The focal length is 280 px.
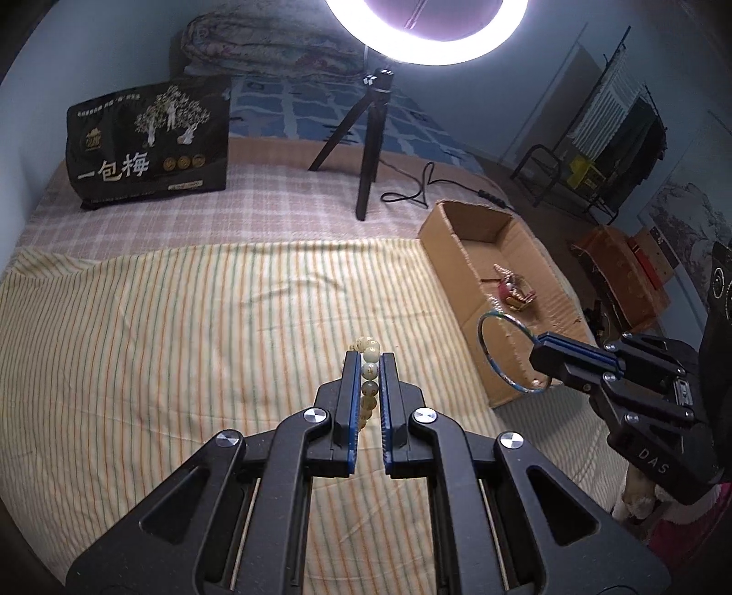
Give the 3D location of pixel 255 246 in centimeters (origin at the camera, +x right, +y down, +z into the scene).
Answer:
(-11.9, -4.6, 28.1)

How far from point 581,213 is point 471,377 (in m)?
2.87

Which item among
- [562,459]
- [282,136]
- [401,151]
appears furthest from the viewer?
[401,151]

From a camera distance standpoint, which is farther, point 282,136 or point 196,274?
point 282,136

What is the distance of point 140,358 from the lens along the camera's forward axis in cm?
17.6

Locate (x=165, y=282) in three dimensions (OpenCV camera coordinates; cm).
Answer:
(-19.6, -0.7, 22.3)

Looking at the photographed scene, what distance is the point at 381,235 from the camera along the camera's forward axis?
36.3 centimetres

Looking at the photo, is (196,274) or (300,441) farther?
(196,274)

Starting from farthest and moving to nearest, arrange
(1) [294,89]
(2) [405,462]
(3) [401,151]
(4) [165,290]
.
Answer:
(1) [294,89] > (3) [401,151] > (4) [165,290] > (2) [405,462]

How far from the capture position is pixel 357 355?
0.382ft

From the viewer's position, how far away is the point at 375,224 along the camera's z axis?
377 millimetres

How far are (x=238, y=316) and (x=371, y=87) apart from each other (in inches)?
11.72

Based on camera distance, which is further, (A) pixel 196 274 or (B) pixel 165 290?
(A) pixel 196 274

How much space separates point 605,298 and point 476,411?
1.68 metres

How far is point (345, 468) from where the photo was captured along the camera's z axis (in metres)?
0.07

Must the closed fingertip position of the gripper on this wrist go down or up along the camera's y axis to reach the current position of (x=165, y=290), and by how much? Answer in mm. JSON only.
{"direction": "up", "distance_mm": 34}

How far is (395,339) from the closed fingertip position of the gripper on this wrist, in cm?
14.9

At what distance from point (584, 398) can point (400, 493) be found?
32.7 cm

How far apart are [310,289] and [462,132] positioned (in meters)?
1.93

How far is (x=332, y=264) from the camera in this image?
0.992 ft

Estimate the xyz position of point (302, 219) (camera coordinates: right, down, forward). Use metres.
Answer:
(-0.080, -0.085, 0.333)

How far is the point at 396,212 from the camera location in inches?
16.14

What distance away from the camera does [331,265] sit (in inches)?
11.89

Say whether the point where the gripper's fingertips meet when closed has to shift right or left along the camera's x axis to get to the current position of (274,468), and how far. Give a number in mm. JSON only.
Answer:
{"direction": "left", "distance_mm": 23}

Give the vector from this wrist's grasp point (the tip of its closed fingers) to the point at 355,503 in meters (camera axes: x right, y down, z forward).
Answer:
(-0.009, 0.131, 0.042)

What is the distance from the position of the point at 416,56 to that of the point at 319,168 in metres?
0.23

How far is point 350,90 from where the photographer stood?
850mm
